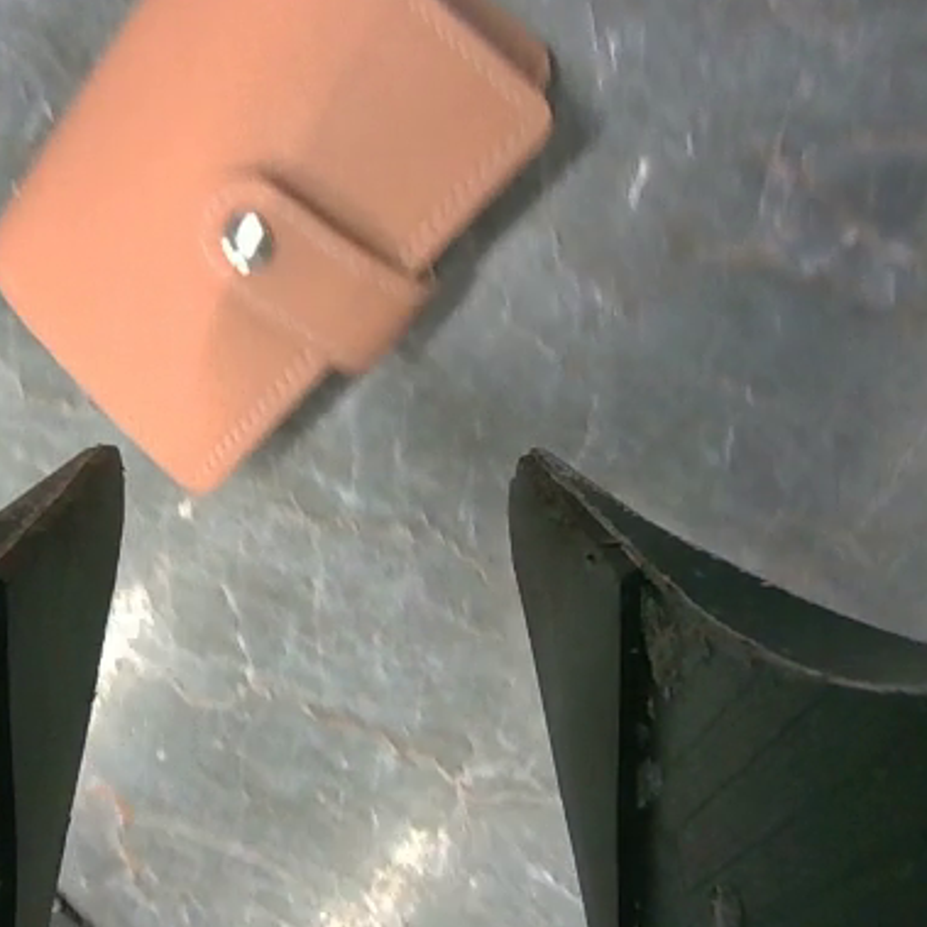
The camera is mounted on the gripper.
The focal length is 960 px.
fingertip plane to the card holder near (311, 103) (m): 0.056
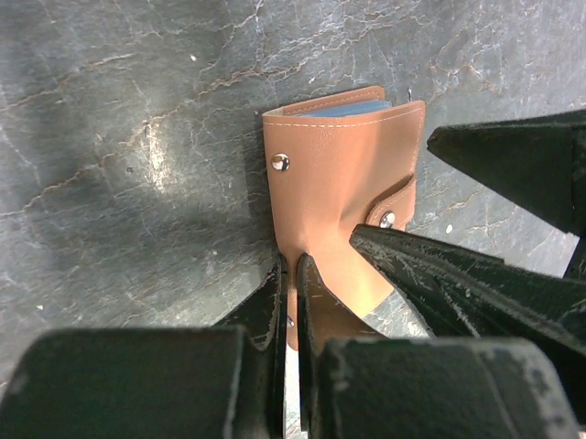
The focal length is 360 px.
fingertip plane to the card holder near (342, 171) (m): 0.021
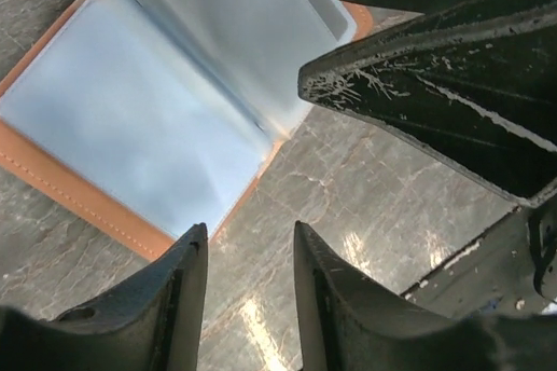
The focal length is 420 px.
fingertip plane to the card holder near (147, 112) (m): 0.046
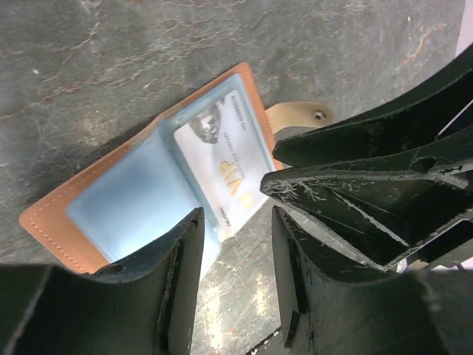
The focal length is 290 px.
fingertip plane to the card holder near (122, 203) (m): 0.008
